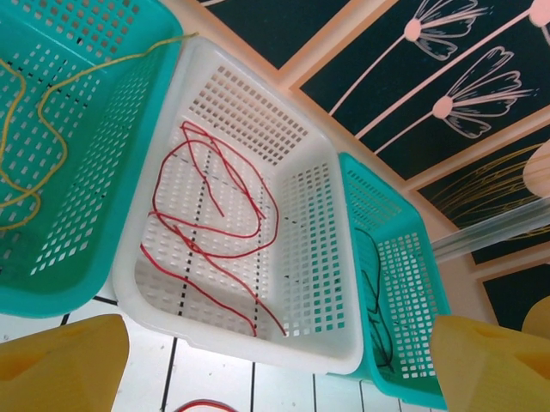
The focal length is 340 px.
Prompt: Is the white basket at pixel [302, 276] leftward or rightward of the gripper?
A) left
B) right
Response: B) right

Prompt: Sideways adjustment for the teal basket at pixel [56, 259]?
A) left: 16 cm
B) right: 16 cm
Response: A) left: 16 cm

Prompt: Does the TCP fall short of the teal basket at pixel [56, 259] after 30 cm along its heading?
A) No
B) Yes
Response: A) No

